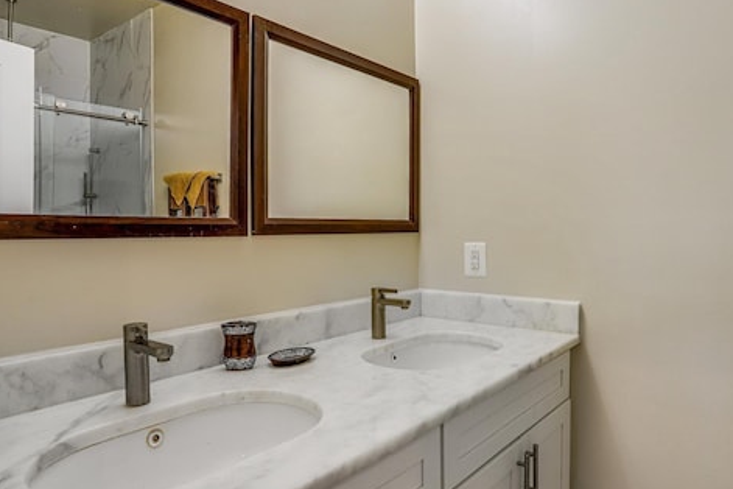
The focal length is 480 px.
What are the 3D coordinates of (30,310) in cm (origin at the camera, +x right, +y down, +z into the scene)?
(-60, 12, 89)

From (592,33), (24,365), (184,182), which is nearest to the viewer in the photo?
(24,365)

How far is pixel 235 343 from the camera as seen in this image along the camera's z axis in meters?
1.09

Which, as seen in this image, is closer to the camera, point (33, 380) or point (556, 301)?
point (33, 380)

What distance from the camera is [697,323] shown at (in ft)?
3.89

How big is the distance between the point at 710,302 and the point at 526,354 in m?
0.49

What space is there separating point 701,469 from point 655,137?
2.86 ft

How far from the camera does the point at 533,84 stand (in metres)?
1.45

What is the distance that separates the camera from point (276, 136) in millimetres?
1273

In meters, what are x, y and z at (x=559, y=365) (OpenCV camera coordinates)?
(0.54, 0.33, 1.30)

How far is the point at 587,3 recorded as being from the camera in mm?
1347

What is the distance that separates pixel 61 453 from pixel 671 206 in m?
1.41

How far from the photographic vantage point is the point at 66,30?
0.92 metres

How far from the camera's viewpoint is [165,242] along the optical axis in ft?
3.50

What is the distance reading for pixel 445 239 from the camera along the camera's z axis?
65.8 inches

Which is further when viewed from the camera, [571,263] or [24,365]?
[571,263]

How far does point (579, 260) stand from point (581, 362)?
299 mm

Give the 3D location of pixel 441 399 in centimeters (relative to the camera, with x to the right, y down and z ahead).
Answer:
(14, 29, 88)

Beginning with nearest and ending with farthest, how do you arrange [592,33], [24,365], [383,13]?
[24,365], [592,33], [383,13]

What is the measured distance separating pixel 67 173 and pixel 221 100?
38 cm

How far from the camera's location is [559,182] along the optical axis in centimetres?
141

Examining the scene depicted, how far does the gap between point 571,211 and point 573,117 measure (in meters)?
0.28

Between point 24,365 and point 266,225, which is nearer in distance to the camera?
point 24,365
